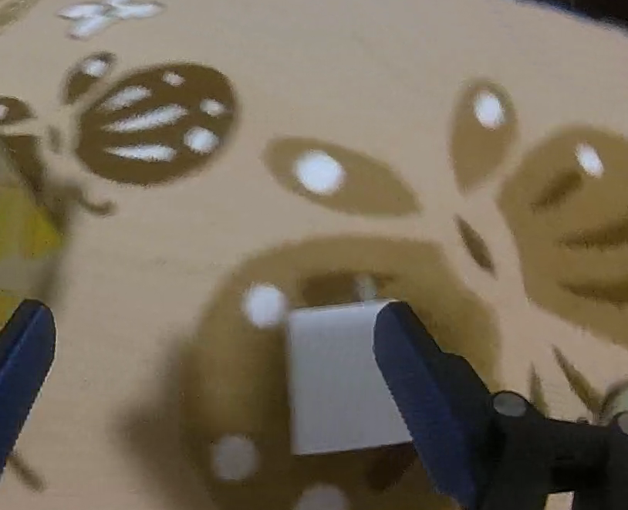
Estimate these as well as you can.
What is the distance between the camera and the white rectangular block at (x=330, y=376) in cm? Return JSON.
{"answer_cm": 19.5}
At what distance from the camera does pixel (x=103, y=367) appear in cm? Return JSON.
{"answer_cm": 21.8}
Does pixel (x=247, y=477) appear deeper in the image than pixel (x=170, y=76)? Return JSON.
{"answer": false}
What depth would a depth sensor at the camera report for pixel (x=487, y=287) in cm? Return JSON.
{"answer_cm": 23.7}
